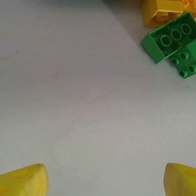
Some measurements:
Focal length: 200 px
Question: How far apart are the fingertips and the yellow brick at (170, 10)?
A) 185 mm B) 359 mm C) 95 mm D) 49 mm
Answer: A

